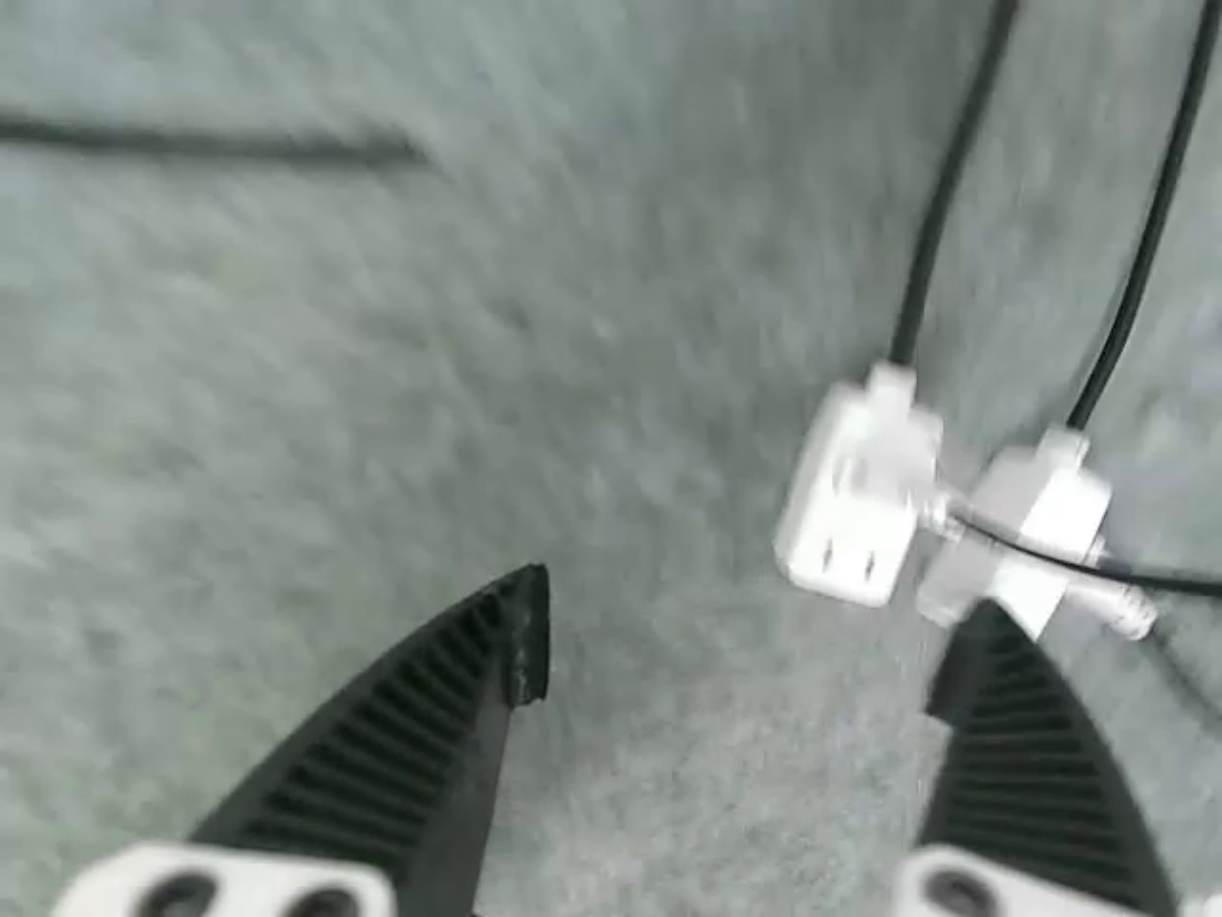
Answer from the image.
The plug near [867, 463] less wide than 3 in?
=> Yes
